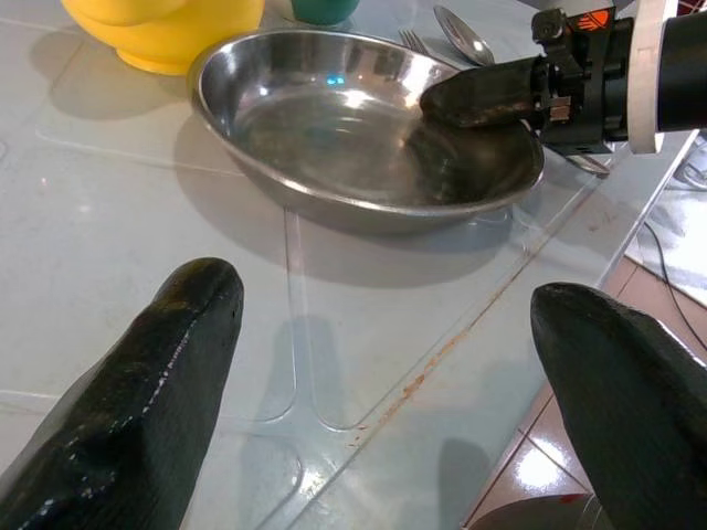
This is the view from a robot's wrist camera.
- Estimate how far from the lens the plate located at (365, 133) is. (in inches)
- 9.6 inches
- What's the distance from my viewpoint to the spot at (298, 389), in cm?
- 13.2 centimetres
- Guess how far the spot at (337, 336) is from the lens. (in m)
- 0.148 metres
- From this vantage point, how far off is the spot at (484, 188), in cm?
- 21.8 centimetres
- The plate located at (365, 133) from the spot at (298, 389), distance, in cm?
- 15.7 centimetres
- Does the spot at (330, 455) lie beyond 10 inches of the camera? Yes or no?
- No
